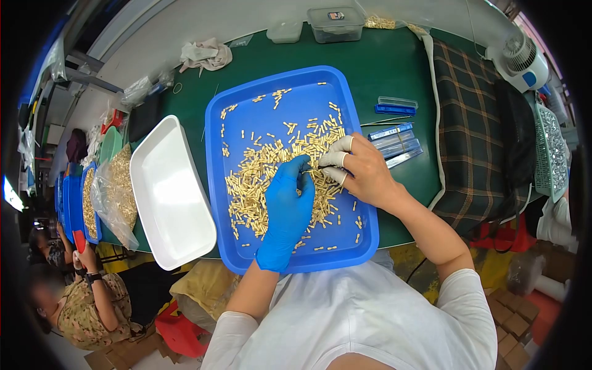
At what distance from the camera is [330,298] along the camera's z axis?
0.236m

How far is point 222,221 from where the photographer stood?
13.91 inches

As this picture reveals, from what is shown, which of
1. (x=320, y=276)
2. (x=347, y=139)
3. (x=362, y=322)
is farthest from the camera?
(x=320, y=276)

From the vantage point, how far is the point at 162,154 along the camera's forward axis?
468 millimetres

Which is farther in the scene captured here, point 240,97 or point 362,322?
point 240,97

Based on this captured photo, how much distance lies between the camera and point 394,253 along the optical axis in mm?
1055

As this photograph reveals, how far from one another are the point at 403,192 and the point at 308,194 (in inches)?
5.60

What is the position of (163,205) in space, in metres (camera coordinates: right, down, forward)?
(-0.383, 0.038, 0.450)

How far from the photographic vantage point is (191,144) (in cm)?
39.9

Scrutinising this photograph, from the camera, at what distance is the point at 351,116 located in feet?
1.015

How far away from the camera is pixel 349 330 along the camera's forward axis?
0.181 metres

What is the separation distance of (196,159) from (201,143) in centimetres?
4.0

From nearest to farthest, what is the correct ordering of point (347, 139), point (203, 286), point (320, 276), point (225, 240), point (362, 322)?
point (362, 322) → point (347, 139) → point (320, 276) → point (225, 240) → point (203, 286)

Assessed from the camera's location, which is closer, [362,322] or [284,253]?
[362,322]

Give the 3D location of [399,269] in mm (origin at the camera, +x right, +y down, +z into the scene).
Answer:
(704, 529, 1069)

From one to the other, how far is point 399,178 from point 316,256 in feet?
0.724

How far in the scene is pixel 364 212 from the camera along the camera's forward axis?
13.07 inches

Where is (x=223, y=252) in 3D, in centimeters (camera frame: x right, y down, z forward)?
(-14.2, 11.9, 34.5)

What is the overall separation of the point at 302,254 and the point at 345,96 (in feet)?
1.017

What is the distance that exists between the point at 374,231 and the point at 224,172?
31.5 centimetres

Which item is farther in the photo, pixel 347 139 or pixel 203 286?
pixel 203 286

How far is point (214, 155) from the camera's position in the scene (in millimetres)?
358

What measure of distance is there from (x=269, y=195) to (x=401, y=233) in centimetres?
27.2
